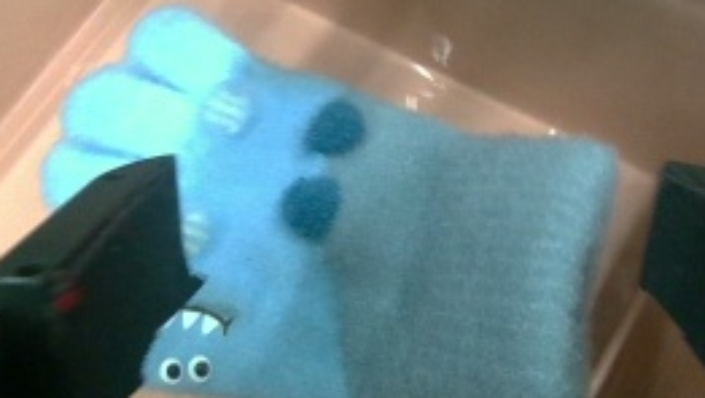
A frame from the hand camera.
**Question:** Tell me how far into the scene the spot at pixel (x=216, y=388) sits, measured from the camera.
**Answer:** Roughly 12.4 centimetres.

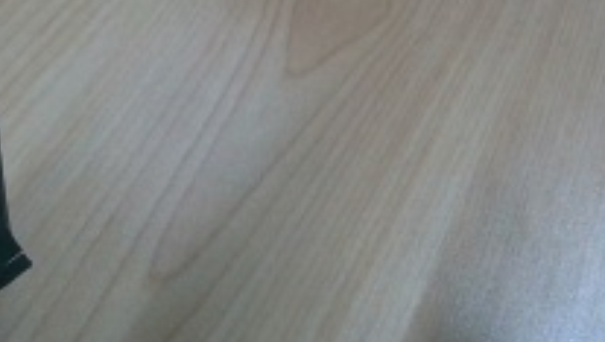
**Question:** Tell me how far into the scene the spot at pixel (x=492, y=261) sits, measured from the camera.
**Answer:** Roughly 13.3 centimetres.

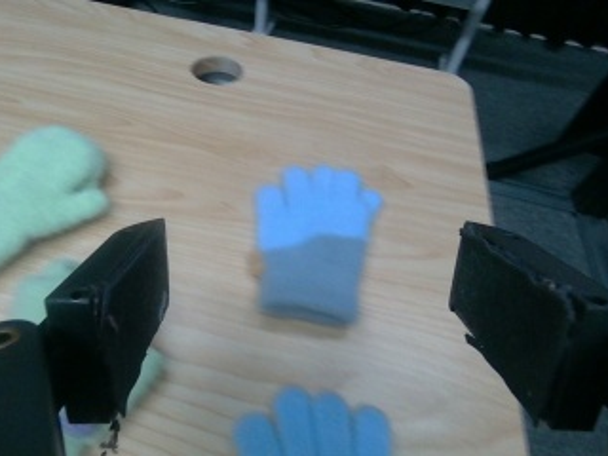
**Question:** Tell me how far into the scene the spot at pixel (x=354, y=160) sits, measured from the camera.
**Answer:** Roughly 34.1 centimetres.

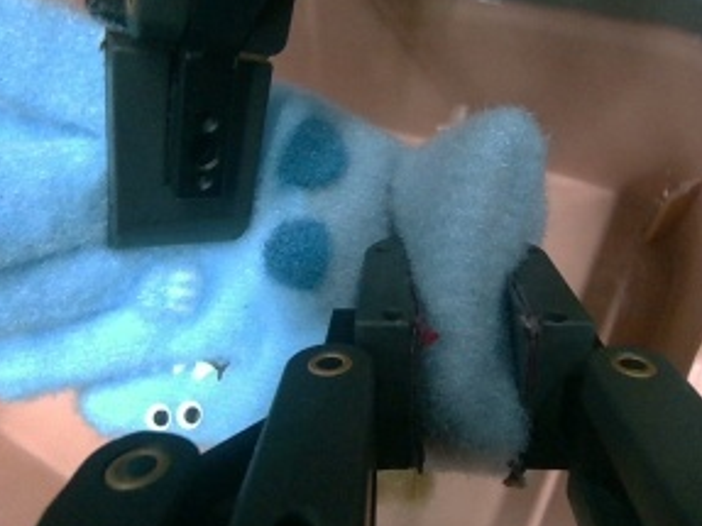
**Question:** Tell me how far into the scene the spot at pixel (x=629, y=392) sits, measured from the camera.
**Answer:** Roughly 6.1 centimetres.

